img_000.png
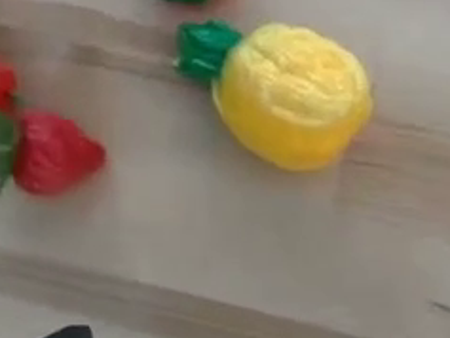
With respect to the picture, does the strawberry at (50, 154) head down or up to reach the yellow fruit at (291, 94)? up
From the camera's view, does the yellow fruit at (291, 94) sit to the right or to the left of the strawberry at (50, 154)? right
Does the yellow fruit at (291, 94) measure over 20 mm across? yes
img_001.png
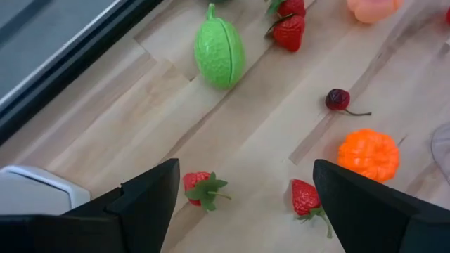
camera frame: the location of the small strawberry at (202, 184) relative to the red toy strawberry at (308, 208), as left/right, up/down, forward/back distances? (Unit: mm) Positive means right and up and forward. -94, 21, 1
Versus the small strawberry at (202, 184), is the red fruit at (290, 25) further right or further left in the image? right
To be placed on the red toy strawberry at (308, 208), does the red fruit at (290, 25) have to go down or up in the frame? down
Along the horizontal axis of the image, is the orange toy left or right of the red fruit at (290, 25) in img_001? right
